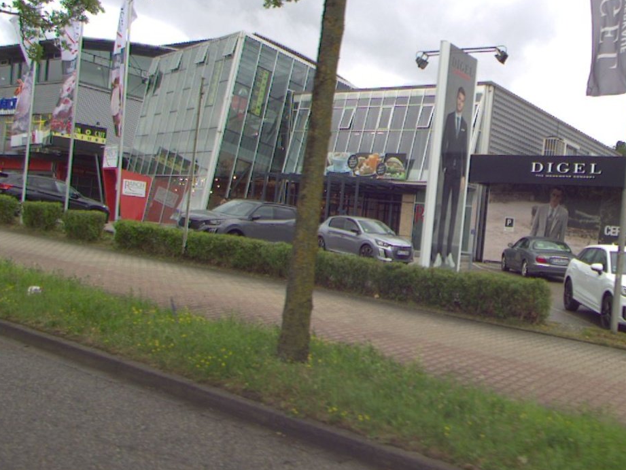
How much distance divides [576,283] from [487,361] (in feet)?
21.8

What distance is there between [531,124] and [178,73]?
21.4 m

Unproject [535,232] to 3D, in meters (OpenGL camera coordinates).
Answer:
(9.09, 0.10, -26.48)

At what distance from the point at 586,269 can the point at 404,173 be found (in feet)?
62.8

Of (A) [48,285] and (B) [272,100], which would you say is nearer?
(A) [48,285]

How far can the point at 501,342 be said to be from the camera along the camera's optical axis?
951cm

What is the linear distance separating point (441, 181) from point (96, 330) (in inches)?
313

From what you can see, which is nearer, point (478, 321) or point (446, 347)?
point (446, 347)

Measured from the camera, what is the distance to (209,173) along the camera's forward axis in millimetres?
36371

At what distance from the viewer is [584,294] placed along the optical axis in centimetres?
1306

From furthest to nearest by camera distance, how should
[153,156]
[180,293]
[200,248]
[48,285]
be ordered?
[153,156] → [200,248] → [180,293] → [48,285]

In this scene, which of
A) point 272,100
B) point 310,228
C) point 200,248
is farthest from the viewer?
point 272,100

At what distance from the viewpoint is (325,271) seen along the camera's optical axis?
14119mm

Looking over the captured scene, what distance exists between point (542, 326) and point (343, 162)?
79.8 feet

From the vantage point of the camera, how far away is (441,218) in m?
13.7

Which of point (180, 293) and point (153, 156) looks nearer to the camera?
point (180, 293)

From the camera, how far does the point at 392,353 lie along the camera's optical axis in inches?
324

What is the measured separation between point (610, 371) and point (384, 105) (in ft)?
90.6

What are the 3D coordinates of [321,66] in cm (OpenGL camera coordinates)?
(10, 153, -646)

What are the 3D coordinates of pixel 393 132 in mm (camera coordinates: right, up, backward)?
(4045, 4923, -33361)

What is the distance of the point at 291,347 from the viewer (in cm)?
640

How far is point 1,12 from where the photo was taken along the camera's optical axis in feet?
48.5

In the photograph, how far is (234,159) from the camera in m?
40.2
